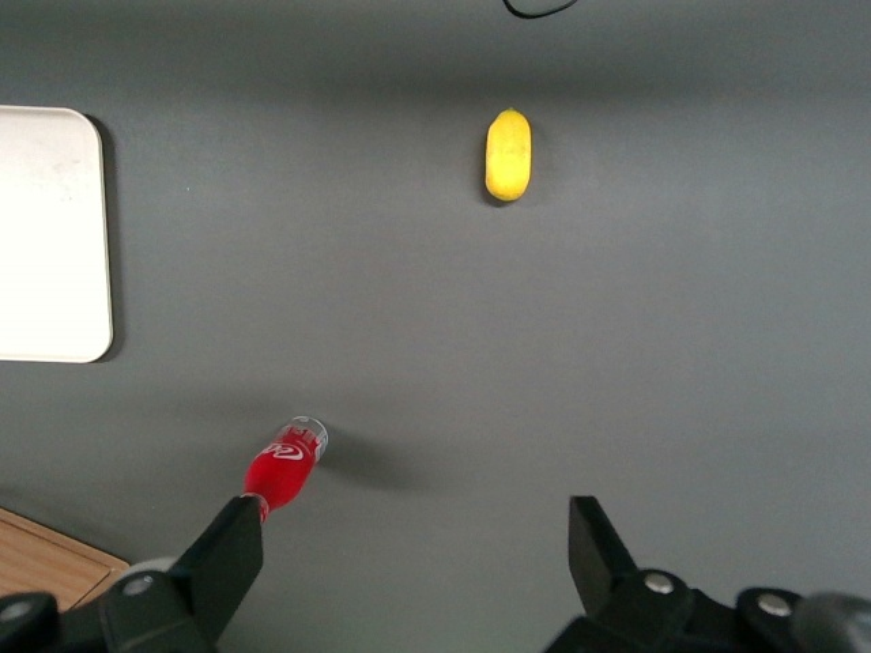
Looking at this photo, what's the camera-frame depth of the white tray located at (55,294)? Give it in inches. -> 22.6 inches.
